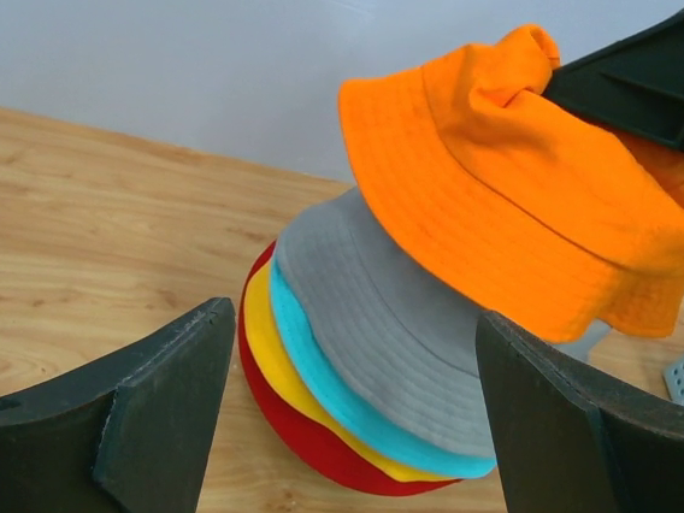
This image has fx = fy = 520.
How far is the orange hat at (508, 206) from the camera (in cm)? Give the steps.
Actual size ≈ 9.8 cm
Edge pixels: (447, 283), (578, 119)
Size in pixels = √((578 − 447)² + (283 − 119)²) = 210 px
Distance = focal length × actual size / size in pixels = 520 × 9.8 / 210 = 24.3 cm
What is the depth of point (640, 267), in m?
0.248
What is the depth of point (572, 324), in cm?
25.2
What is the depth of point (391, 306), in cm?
30.1
